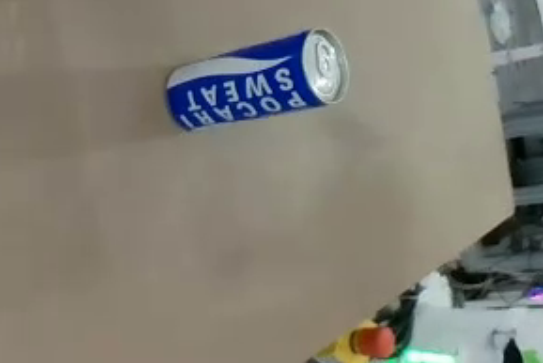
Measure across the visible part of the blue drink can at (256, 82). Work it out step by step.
True size ≈ 4.7 cm
Endpoints: (248, 47), (265, 115)
Size in pixels = √((265 - 248)² + (115 - 47)²) = 70 px
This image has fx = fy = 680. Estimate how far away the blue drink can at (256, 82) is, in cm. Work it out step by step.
Depth = focal length × true size / size in pixels = 680 × 4.7 / 70 = 45.7 cm
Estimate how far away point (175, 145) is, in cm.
50.4
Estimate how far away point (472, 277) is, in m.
2.82
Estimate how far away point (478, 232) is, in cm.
92.9
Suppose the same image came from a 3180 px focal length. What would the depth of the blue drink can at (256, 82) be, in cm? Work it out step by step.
Depth = focal length × true size / size in pixels = 3180 × 4.7 / 70 = 213.5 cm
